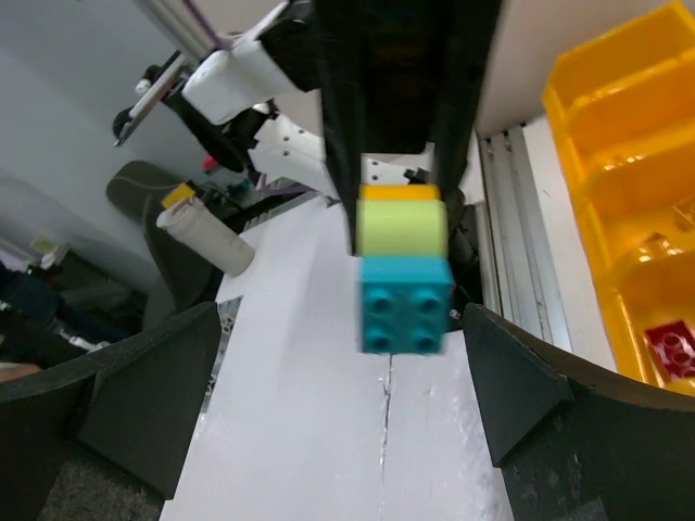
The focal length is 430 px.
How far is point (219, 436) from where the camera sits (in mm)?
660

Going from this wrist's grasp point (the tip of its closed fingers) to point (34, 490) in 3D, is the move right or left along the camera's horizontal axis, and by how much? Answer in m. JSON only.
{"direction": "left", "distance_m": 0.046}

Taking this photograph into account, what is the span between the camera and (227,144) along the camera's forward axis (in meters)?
0.51

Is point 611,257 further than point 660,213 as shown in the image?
No

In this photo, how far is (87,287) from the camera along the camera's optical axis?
262.0cm

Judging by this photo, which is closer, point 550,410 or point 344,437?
point 550,410

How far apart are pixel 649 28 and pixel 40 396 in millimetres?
708

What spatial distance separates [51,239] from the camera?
2577 mm

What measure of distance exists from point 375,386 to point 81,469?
19.40 inches

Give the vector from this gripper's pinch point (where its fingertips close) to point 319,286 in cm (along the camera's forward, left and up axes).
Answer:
(58.5, 5.8, -3.0)

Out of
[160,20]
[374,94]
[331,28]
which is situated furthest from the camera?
[160,20]

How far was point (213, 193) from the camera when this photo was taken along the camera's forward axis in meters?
2.73

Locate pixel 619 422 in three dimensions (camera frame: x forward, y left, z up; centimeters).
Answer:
(6.0, -3.7, -2.4)

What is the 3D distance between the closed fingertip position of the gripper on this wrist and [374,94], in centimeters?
12.8

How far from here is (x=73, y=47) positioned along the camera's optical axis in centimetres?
214.6

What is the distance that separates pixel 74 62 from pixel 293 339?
2352mm

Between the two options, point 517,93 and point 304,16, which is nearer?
point 304,16

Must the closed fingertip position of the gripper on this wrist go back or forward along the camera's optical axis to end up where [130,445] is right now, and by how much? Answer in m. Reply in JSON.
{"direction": "back", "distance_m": 0.058}

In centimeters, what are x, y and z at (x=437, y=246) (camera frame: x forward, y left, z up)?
(15.9, -3.0, 0.4)

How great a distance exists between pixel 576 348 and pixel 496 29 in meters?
0.35

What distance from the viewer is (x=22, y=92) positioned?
88.38 inches

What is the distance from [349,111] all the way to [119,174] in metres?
2.81

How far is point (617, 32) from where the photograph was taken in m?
0.55

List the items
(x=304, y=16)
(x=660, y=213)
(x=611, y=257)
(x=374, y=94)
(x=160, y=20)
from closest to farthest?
1. (x=374, y=94)
2. (x=304, y=16)
3. (x=611, y=257)
4. (x=660, y=213)
5. (x=160, y=20)

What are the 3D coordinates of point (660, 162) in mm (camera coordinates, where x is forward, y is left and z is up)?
(414, -299, 94)

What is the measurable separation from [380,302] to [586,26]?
65.2cm

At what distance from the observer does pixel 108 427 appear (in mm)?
83
